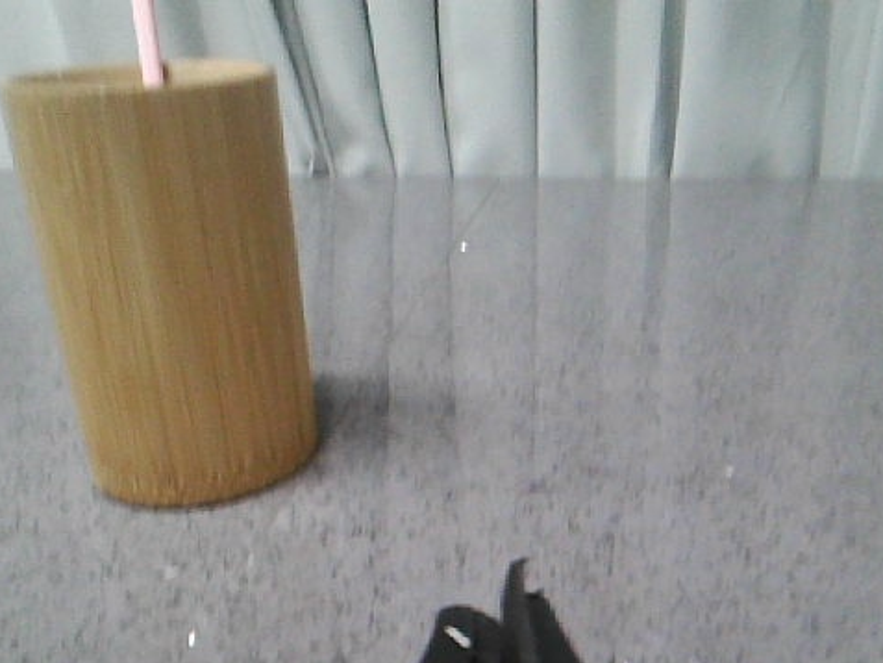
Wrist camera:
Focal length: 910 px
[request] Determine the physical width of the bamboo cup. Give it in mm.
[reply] about 74 millimetres
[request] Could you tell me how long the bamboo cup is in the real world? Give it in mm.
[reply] about 151 millimetres
